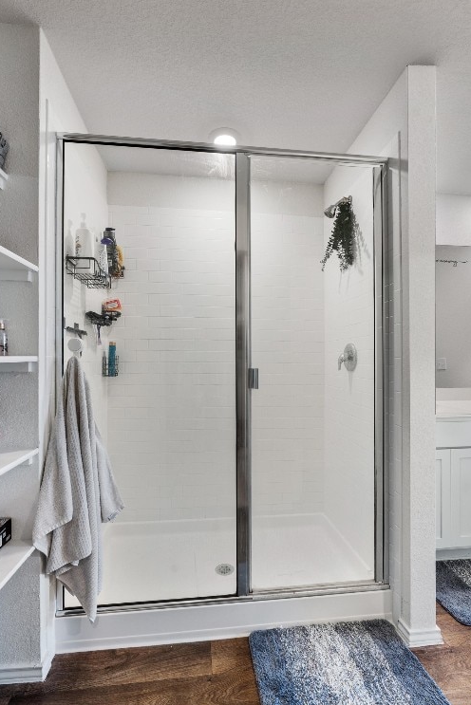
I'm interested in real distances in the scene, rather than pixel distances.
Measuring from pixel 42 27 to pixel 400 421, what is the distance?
7.29 feet

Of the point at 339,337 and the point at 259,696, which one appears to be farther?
the point at 339,337

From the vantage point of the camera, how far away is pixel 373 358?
2030 millimetres

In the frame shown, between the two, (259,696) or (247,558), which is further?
(247,558)

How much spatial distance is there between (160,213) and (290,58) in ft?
2.91

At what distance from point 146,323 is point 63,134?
2.94ft

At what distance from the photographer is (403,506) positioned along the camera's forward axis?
184 centimetres

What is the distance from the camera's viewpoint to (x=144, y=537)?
204cm

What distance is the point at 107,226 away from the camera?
1970 millimetres

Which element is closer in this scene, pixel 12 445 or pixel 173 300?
pixel 12 445

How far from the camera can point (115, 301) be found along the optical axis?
2.00m

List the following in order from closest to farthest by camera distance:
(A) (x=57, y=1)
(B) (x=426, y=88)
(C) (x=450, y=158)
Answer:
(A) (x=57, y=1) < (B) (x=426, y=88) < (C) (x=450, y=158)

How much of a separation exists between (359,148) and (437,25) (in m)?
0.73

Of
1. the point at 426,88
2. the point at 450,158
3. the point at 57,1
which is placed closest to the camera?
the point at 57,1

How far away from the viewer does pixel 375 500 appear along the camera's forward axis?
2009mm

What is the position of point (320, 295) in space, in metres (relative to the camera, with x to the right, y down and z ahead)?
(0.42, -0.28, 2.00)

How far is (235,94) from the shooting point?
2006mm

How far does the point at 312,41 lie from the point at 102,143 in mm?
992

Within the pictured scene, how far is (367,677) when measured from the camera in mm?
1575

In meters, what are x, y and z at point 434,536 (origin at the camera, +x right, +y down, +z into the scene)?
(0.88, 0.81, 1.80)

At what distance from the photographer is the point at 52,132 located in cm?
170

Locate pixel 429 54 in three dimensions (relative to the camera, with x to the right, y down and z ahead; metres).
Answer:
(0.84, -1.29, 1.74)

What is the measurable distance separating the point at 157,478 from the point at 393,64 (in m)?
2.22
